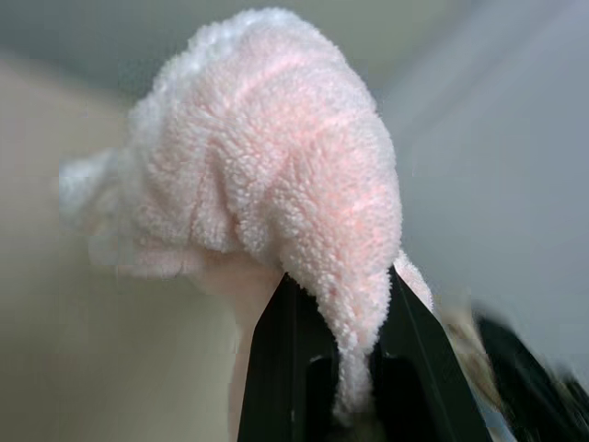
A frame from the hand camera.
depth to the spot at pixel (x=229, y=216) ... 7.9 cm.
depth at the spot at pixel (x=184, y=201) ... 8.0 cm.
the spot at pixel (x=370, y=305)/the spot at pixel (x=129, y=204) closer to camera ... The spot at pixel (x=370, y=305).
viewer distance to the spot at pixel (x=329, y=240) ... 6.4 cm.
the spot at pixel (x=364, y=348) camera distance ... 6.1 cm.
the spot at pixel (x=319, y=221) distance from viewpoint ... 6.4 cm.
